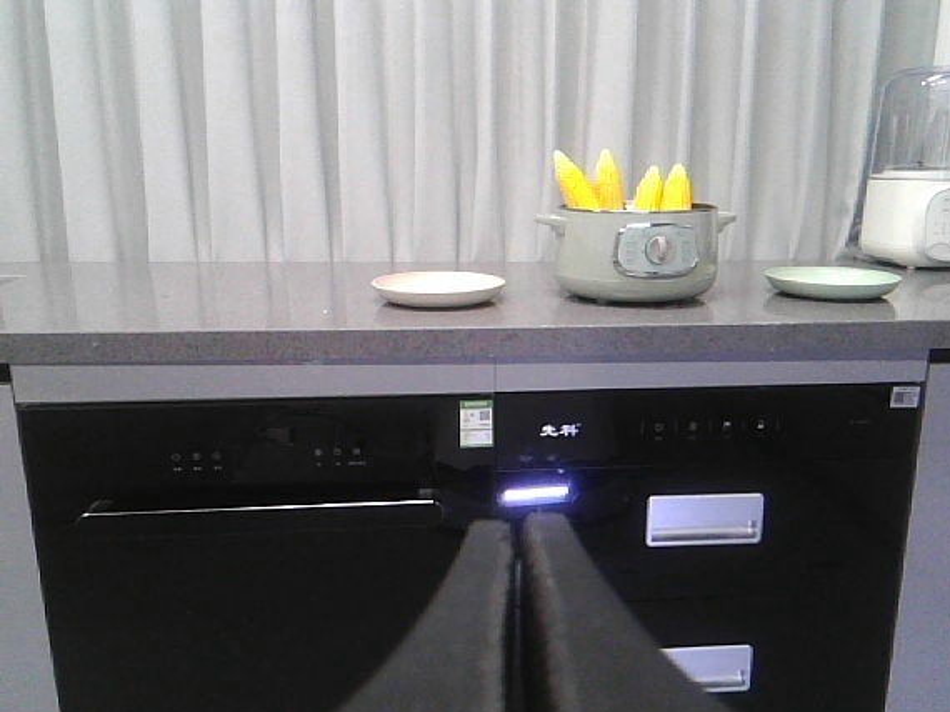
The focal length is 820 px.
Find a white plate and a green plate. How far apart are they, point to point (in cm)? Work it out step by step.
White plate: pixel (437, 290), depth ~ 117.9 cm
Green plate: pixel (832, 284), depth ~ 120.3 cm
Offset across the image ~ 57.2 cm
Depth offset = 120.3 - 117.9 = 2.4 cm
Straight-line distance = sqrt(offset across the image**2 + depth offset**2) = sqrt(57.2**2 + 2.4**2) = 57.3 cm
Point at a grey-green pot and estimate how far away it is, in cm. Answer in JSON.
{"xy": [635, 262], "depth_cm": 116.5}
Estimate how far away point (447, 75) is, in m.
1.58
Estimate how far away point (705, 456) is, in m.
1.10
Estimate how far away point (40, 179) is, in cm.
155.6
